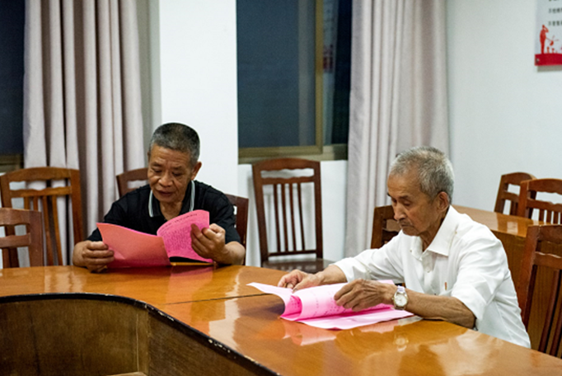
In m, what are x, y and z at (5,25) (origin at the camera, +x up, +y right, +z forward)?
(0.84, -1.42, 3.47)

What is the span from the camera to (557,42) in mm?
3882

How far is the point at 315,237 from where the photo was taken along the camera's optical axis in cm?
432

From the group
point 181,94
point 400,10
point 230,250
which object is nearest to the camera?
point 230,250

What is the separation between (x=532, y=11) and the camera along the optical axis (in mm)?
4035

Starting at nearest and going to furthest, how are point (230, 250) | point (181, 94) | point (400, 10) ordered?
point (230, 250)
point (181, 94)
point (400, 10)

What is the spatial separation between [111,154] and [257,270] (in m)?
1.58

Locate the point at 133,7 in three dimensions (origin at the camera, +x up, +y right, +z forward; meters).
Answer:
(0.94, -0.77, 3.50)

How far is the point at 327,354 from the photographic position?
141cm

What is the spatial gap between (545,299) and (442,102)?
6.55 feet

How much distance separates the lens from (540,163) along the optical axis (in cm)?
402

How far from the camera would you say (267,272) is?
2211 mm

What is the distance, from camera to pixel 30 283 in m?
2.05

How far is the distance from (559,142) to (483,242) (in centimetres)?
236

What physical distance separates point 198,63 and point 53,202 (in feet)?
3.48

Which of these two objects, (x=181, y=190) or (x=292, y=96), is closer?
(x=181, y=190)

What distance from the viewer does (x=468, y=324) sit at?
5.54 ft

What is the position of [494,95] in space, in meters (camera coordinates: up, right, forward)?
(0.60, 1.38, 4.33)

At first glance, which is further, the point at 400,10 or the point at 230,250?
the point at 400,10

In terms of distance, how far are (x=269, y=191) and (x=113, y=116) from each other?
1.09m

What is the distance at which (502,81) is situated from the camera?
4.26m

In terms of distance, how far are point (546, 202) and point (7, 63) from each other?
2.82m

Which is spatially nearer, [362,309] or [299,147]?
[362,309]
